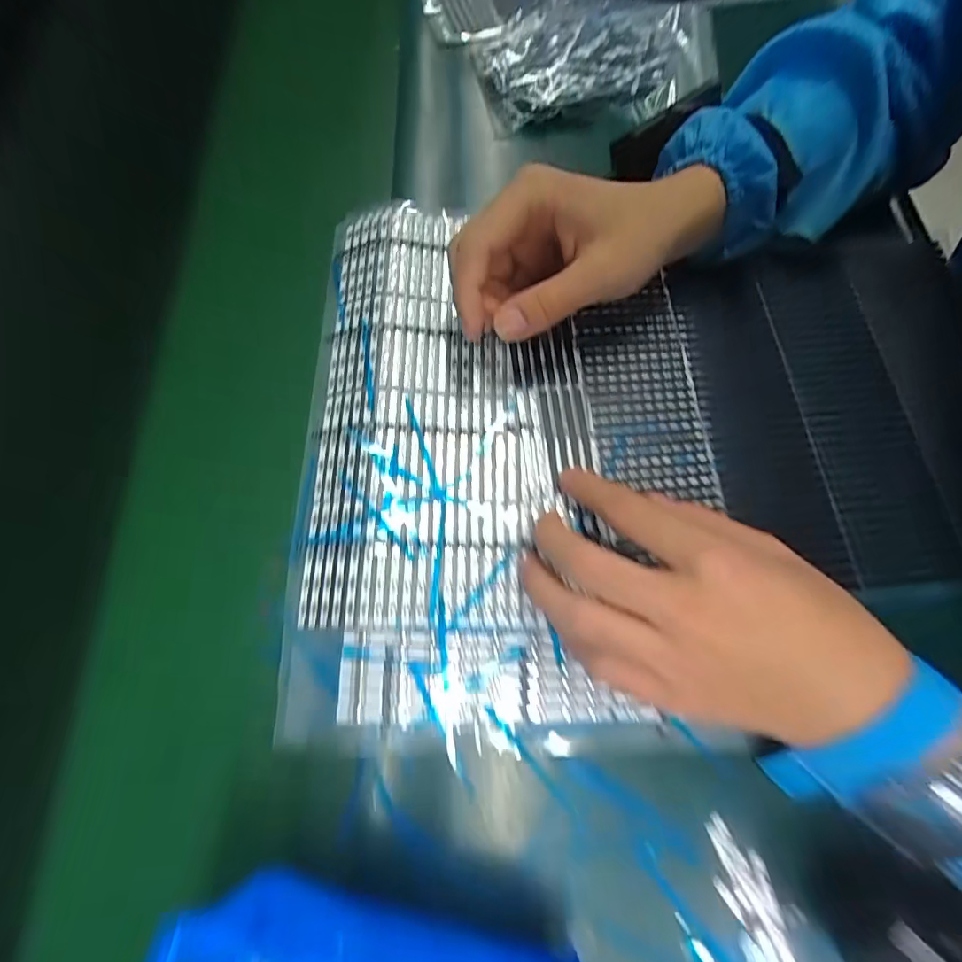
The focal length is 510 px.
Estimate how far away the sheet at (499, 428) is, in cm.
27.9
